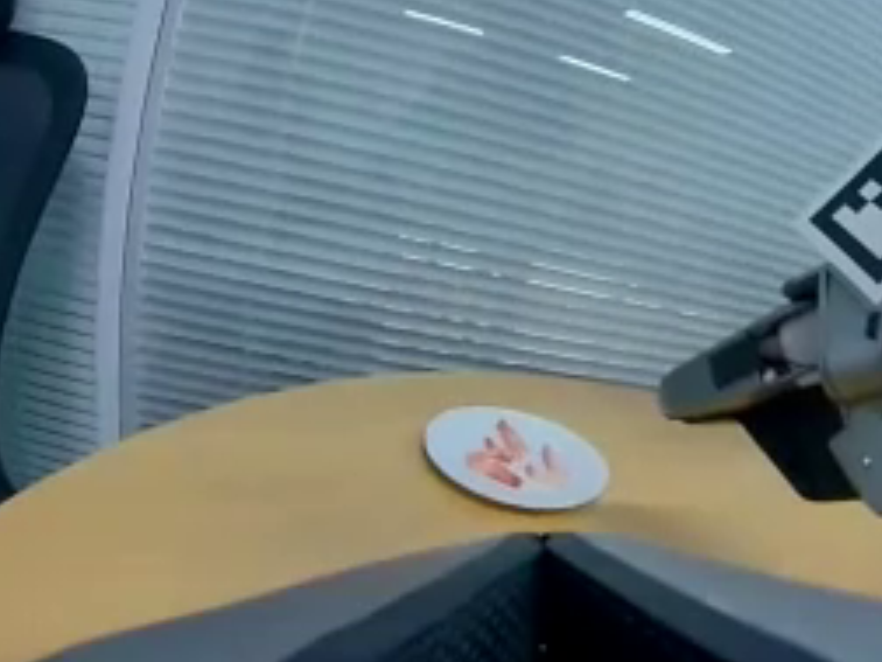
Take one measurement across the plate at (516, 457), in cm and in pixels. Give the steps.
True size ≈ 15.6 cm
Edges: (425, 429), (604, 489)
Size in the image = sqrt((604 - 425)^2 + (489 - 429)^2) = 189 px
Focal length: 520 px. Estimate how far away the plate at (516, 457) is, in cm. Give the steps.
Distance = focal length * true size / size in the image = 520 * 15.6 / 189 = 42.9 cm
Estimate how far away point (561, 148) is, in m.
0.640
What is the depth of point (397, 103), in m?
0.587
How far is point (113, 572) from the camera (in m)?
0.205
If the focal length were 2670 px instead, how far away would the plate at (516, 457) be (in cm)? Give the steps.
Distance = focal length * true size / size in the image = 2670 * 15.6 / 189 = 220.4 cm
